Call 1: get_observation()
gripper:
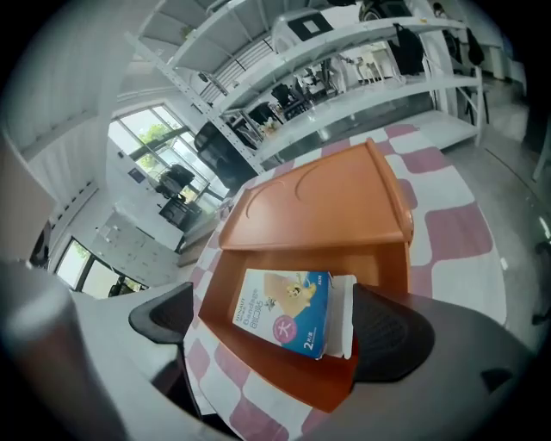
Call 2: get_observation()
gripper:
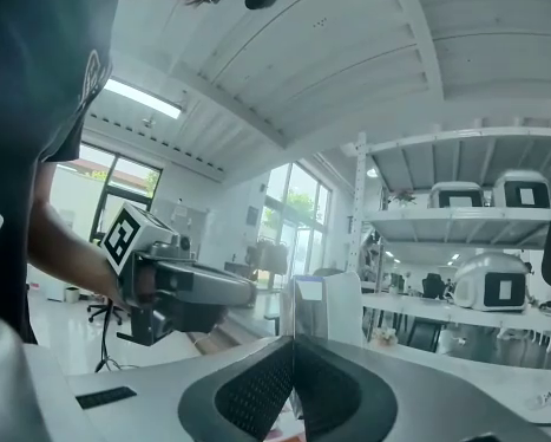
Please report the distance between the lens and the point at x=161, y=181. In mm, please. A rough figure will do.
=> The point at x=161, y=181 sits about 3019 mm away.
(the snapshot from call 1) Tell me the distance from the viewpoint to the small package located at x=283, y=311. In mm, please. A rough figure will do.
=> It's 132 mm away.
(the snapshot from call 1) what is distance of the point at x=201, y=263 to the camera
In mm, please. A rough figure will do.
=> Depth: 379 mm.
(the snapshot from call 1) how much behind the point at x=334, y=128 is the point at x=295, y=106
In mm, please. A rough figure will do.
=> 515 mm behind.
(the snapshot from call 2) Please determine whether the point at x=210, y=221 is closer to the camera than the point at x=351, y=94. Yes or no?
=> no
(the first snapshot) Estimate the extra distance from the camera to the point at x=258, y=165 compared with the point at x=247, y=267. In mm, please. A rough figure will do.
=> That's about 545 mm.
